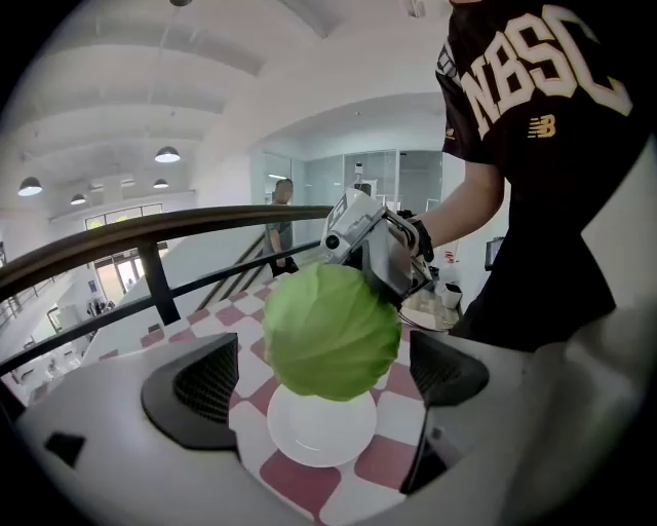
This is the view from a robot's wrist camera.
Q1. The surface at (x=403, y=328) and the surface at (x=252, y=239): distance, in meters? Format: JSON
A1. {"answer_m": 2.384}

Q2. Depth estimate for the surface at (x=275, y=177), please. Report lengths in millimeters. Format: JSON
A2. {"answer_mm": 3600}

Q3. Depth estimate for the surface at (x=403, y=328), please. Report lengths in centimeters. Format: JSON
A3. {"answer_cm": 35.0}

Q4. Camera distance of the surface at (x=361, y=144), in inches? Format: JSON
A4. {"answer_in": 120.6}

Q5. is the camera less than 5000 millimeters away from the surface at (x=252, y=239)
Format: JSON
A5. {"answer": true}

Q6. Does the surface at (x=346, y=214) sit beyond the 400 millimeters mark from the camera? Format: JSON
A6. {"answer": false}

